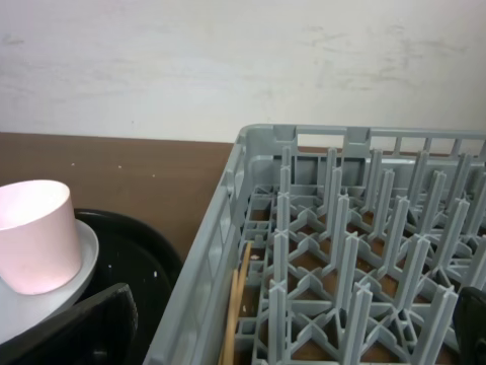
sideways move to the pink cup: 20.9 cm left
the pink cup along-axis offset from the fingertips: 14.0 cm
